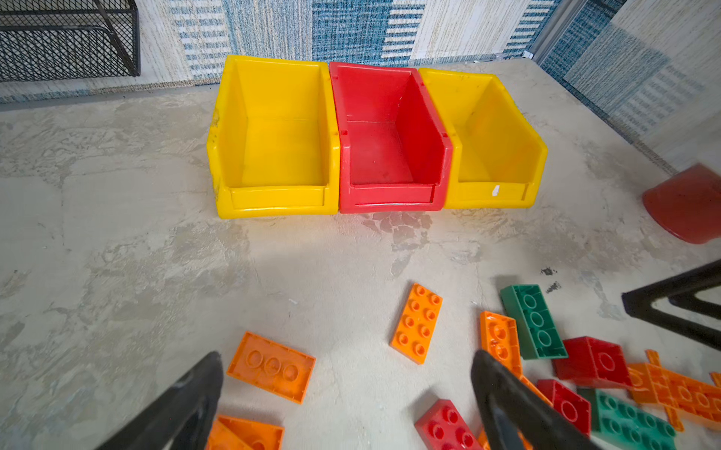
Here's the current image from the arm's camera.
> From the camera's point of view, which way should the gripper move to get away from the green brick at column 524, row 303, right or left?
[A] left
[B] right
A
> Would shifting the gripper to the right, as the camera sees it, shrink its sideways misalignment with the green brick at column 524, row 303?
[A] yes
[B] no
A
